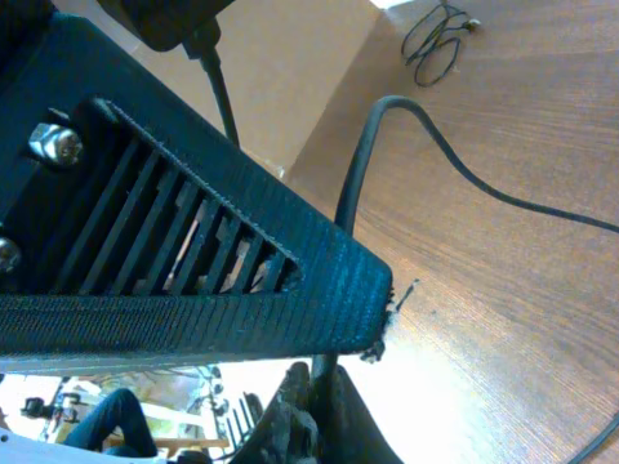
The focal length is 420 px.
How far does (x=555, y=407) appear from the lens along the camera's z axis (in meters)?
0.305

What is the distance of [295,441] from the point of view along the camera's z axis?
0.205ft

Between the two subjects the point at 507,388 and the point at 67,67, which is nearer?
the point at 67,67

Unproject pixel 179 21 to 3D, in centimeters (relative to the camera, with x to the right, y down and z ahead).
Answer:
(-3.8, -6.2, 12.3)

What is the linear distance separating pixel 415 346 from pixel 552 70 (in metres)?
0.334

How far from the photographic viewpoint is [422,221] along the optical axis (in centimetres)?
51.4

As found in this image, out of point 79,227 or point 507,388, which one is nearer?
point 79,227

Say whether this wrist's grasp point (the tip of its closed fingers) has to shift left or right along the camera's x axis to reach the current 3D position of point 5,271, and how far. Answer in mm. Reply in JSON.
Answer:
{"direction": "left", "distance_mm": 52}

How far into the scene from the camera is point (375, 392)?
458mm

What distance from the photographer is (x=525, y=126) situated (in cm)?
44.1

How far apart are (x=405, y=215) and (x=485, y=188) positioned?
13.1 centimetres

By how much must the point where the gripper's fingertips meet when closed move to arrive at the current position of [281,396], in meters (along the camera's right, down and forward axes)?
(-0.008, -0.005, -0.020)

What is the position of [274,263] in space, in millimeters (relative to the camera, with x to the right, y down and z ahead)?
(-6, 5, 72)

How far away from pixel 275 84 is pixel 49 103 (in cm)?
86.3

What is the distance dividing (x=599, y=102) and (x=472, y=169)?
0.452 ft

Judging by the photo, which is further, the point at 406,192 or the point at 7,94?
the point at 406,192

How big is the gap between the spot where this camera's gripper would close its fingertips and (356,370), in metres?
0.428

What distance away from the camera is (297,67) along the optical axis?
0.886m

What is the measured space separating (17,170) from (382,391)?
1.452 ft

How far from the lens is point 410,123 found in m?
0.628

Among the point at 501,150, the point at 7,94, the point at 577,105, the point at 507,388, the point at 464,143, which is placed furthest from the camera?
the point at 464,143

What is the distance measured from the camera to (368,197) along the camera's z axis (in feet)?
2.084

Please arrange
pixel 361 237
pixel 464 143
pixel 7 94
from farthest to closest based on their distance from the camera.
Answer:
pixel 361 237 → pixel 464 143 → pixel 7 94

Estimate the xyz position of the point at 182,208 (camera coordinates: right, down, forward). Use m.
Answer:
(-0.022, -0.004, 0.075)

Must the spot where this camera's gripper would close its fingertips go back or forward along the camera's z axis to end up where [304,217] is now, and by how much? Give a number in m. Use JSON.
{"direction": "back", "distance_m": 0.022}

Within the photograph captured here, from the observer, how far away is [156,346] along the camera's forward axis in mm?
65
